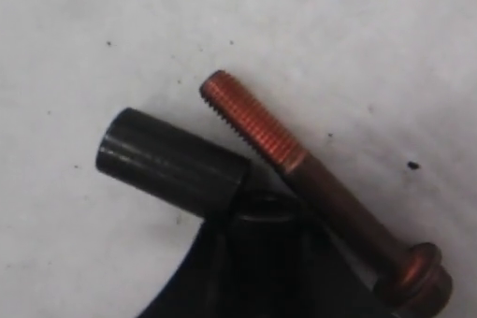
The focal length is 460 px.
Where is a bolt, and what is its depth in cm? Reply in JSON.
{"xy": [414, 284], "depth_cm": 10.9}
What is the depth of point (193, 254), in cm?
9.0
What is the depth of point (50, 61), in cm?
13.1
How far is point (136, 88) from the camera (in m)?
0.13
